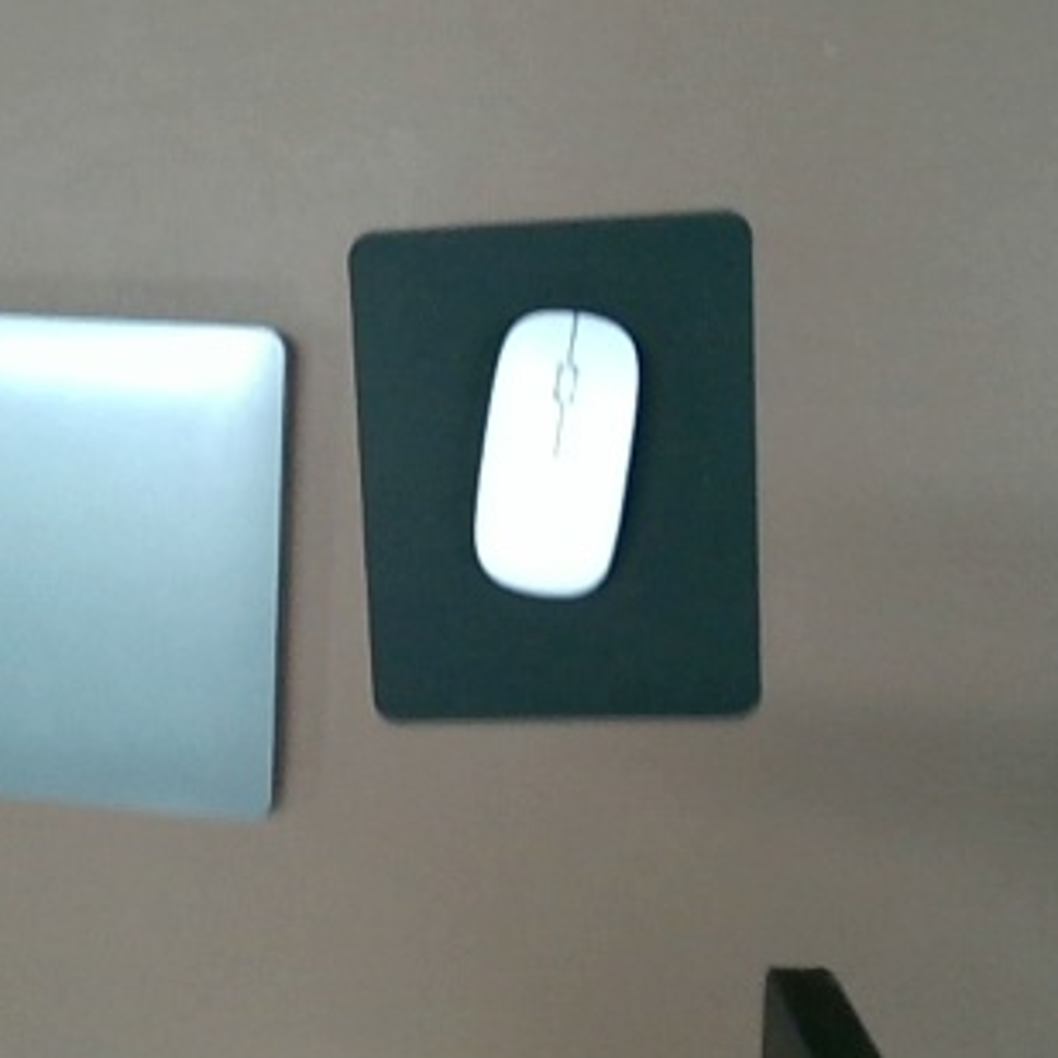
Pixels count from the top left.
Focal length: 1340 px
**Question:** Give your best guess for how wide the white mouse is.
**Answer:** 5.8 centimetres, roughly.

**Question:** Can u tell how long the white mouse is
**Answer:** around 11.7 centimetres

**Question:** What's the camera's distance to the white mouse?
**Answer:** Roughly 53.0 centimetres.

